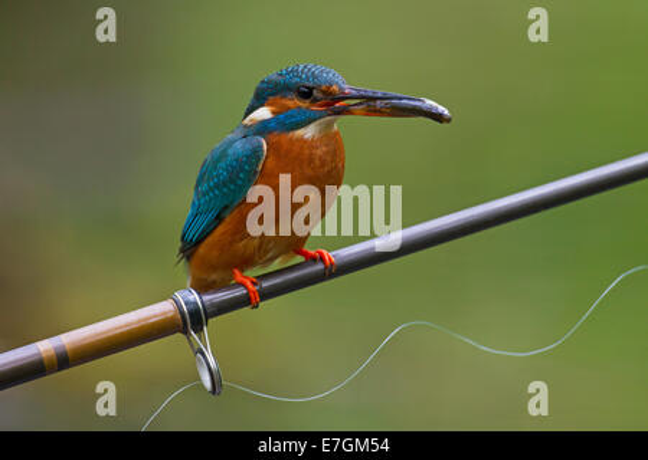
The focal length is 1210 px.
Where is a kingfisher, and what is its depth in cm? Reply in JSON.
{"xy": [271, 155], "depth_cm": 48.0}
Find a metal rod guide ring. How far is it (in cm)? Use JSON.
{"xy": [199, 338], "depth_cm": 44.6}
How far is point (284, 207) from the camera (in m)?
0.481
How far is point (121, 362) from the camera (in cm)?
63.0
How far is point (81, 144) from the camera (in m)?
0.646
